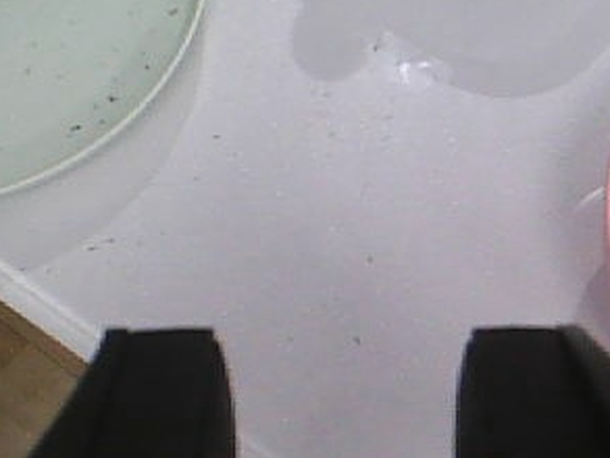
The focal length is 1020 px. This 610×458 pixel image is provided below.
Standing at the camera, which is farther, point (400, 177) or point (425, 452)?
point (400, 177)

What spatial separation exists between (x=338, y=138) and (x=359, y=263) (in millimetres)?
45

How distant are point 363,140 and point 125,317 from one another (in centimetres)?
9.9

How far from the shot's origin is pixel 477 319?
1.097 feet

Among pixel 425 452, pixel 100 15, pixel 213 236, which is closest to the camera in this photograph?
pixel 425 452

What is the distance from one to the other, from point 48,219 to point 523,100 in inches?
6.62

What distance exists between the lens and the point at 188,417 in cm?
9.6

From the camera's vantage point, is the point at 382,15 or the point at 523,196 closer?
the point at 523,196

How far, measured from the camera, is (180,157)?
1.148 feet

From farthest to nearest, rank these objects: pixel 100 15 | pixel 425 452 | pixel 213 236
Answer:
pixel 100 15 > pixel 213 236 > pixel 425 452

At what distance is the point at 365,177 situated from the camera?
0.348 m

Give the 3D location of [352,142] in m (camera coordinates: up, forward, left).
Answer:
(0.030, 0.353, -0.017)

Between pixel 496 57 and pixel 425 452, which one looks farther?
pixel 496 57

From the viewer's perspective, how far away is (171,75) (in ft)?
1.181

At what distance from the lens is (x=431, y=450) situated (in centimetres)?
32.0

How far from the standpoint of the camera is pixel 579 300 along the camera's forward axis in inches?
13.24

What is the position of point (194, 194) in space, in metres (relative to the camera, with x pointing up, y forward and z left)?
(0.012, 0.345, 0.037)

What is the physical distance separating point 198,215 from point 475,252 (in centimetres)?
9.3

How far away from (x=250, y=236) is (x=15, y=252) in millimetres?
76

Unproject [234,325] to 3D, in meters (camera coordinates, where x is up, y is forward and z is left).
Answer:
(-0.031, 0.331, 0.022)

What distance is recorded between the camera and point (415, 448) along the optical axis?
320 mm

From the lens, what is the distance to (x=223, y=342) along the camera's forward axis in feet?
1.080
